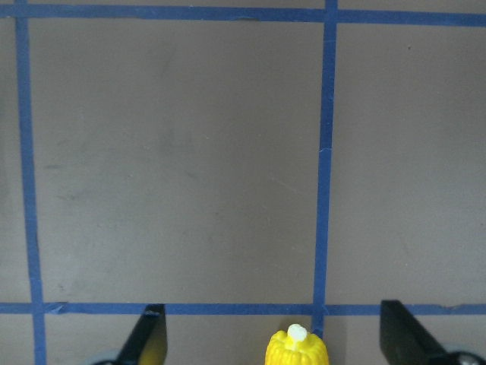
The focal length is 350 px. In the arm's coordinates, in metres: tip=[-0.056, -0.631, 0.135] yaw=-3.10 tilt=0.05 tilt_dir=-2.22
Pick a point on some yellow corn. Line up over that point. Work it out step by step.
Yellow corn: at (294, 346)
Where the gripper would land: (255, 242)
Gap right in the picture ≈ 0.026 m
Gap up in the picture ≈ -0.072 m
Picture right, in the arm's axes = (cos(yaw), sin(yaw)) = (cos(-3.10), sin(-3.10)) = (-0.999, -0.042)
Picture up, in the arm's axes = (-sin(yaw), cos(yaw)) = (0.042, -0.999)
Move = gap right · picture right + gap up · picture up = 0.026 · (-0.999, -0.042) + (-0.072) · (0.042, -0.999) = (-0.029, 0.071) m
Goal = tip + move = (-0.056, -0.631) + (-0.029, 0.071) = (-0.085, -0.560) m
Distance to move = √((-0.029)² + 0.071²) = 0.077 m
Lined up to begin with (within 0.02 m)? 0.077 ≥ 0.02, so no
